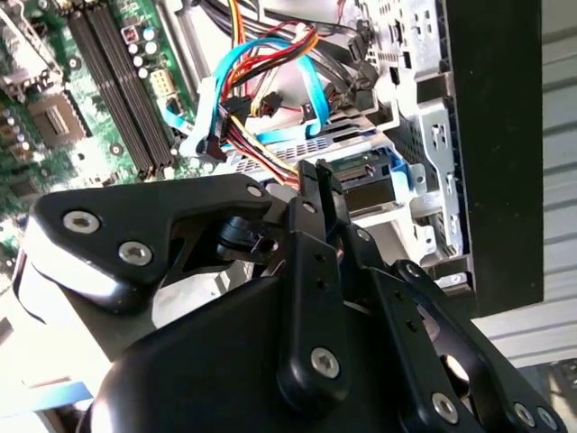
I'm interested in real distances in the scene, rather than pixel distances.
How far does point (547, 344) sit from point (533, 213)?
36.1 centimetres

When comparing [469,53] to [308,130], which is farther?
[308,130]

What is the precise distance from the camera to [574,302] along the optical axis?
40.0 centimetres

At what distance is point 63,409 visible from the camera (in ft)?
1.575

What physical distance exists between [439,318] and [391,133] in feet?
0.432

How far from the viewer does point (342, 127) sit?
9.30 inches

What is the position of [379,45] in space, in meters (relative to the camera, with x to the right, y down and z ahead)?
(0.063, -0.115, 0.241)

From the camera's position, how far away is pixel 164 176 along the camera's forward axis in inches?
12.46

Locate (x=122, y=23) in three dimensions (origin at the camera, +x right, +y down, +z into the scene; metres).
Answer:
(-0.127, -0.147, 0.272)

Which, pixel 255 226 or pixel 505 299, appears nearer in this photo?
pixel 255 226

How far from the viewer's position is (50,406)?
8.77 inches

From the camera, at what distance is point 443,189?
166 millimetres

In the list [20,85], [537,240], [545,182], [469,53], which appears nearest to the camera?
[469,53]

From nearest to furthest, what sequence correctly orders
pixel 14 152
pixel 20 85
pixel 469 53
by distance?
pixel 469 53 → pixel 20 85 → pixel 14 152

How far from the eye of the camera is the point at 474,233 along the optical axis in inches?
6.69

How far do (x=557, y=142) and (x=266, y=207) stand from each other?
34.1 centimetres

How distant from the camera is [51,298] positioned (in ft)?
0.223

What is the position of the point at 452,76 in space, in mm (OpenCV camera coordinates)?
(66, -56, 142)

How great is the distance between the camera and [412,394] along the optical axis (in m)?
0.069

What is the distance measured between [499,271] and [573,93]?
235 mm

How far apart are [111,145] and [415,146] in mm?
257

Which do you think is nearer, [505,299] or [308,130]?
[505,299]

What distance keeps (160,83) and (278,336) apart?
266 millimetres
